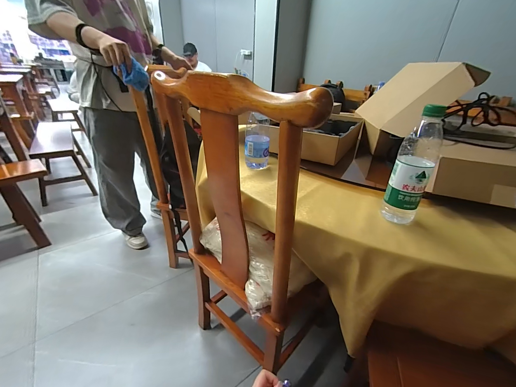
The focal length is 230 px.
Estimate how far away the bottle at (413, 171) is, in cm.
45.4
